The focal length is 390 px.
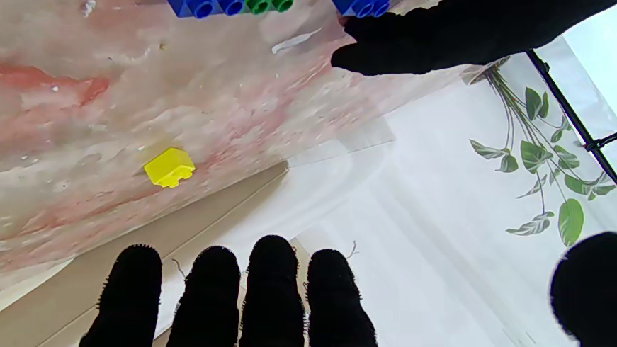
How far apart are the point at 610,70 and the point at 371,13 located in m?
1.14

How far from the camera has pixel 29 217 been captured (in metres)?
0.28

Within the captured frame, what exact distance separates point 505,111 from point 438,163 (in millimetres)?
268

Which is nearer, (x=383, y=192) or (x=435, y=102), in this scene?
(x=383, y=192)

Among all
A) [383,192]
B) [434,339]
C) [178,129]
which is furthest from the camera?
[383,192]

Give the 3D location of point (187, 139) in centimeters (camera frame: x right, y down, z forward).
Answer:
(-10.5, -3.0, 32.9)

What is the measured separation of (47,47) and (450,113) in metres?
0.83

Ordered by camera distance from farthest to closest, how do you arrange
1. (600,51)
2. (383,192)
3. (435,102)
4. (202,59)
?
(600,51), (435,102), (383,192), (202,59)

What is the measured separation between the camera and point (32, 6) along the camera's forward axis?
0.444 ft

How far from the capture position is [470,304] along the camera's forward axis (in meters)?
0.68

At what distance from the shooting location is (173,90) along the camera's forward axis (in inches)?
9.56

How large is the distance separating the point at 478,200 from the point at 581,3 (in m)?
0.62

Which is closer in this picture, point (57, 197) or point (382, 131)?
point (57, 197)

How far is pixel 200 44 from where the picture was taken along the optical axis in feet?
0.71

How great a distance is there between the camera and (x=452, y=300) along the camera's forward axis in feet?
2.20

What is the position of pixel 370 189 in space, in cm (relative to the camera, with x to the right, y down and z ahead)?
(11.0, 3.0, 71.3)

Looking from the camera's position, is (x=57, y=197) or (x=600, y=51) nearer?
(x=57, y=197)

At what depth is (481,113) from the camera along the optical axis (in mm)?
907

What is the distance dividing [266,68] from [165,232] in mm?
318

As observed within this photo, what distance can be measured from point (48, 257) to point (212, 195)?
0.23 meters

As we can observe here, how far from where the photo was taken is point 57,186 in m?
0.26

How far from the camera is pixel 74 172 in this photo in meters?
0.26

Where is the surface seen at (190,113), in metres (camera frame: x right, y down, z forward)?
(-0.088, -0.045, 0.287)
